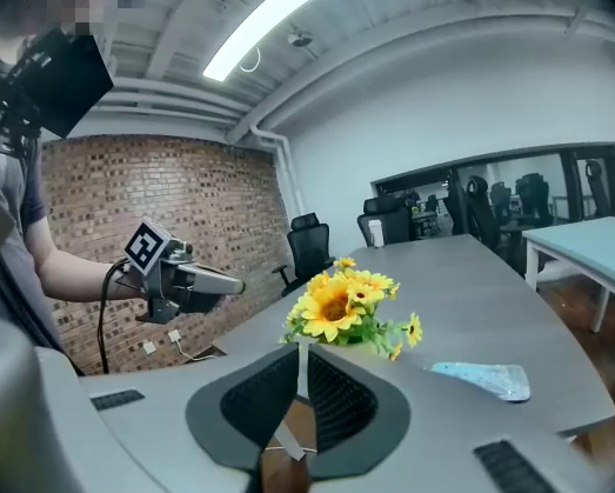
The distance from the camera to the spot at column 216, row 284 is 9.5 in.
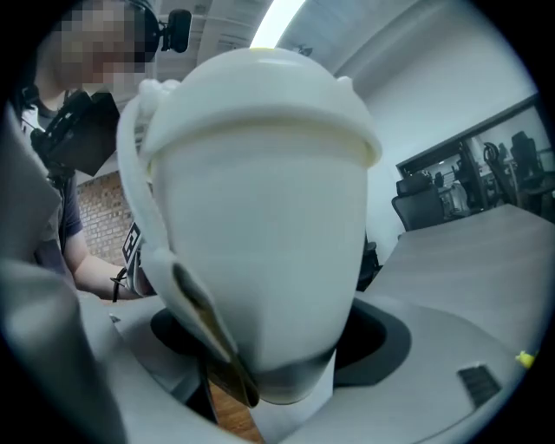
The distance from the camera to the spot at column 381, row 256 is 61.9 in.
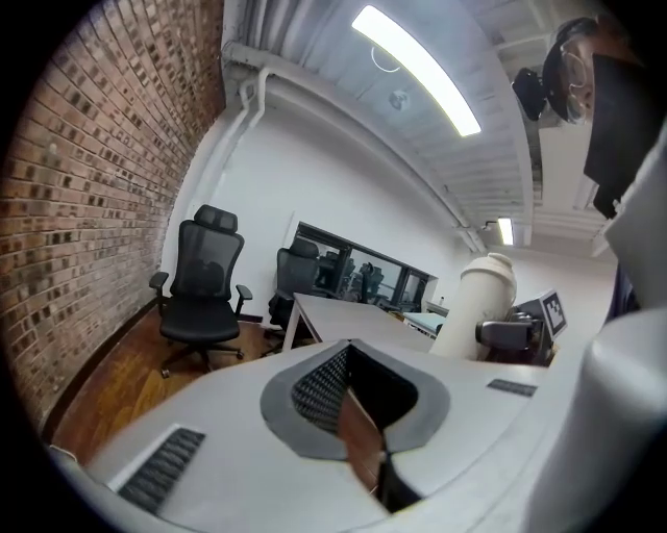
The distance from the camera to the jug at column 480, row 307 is 5.6 in.
